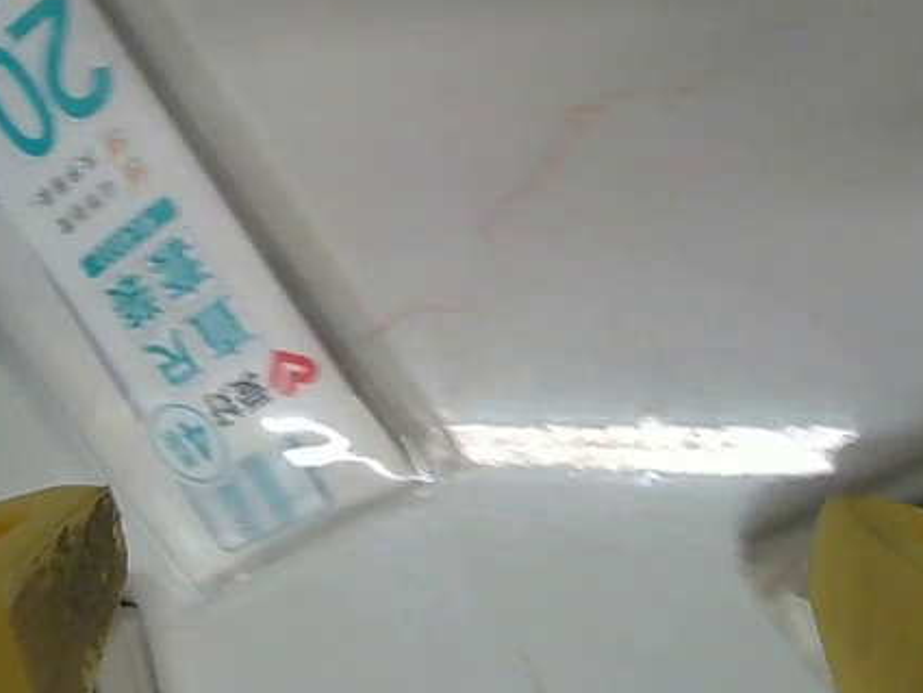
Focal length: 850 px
remaining stroke from the gripper tips to the packet @ (x=135, y=311) - 9.4 centimeters
the packet @ (x=135, y=311) left/right of gripper - left
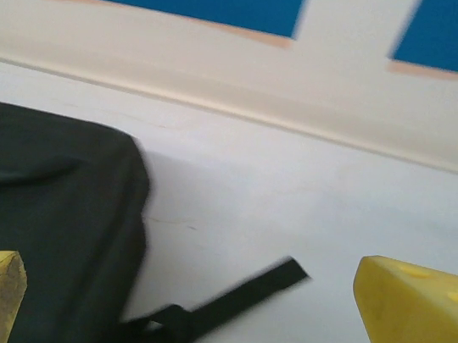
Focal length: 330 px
remaining stroke from the gripper tips to the backpack @ (x=17, y=202) - 10.7 centimeters
the backpack @ (x=17, y=202) left/right of gripper - left
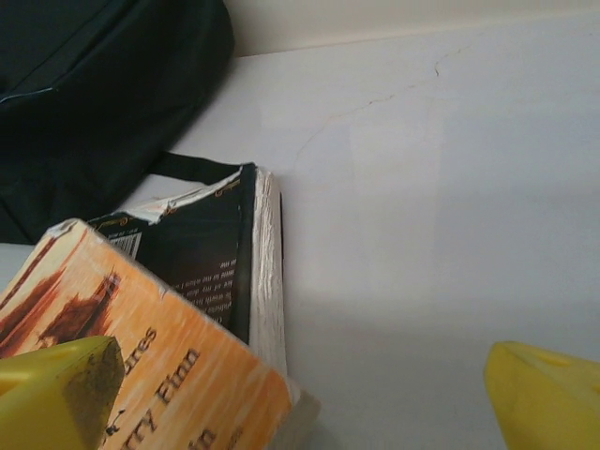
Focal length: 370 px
remaining stroke from the gripper tips to the dark book @ (x=202, y=258) - 10.6 centimeters
the dark mass @ (x=84, y=84) left/right of gripper - left
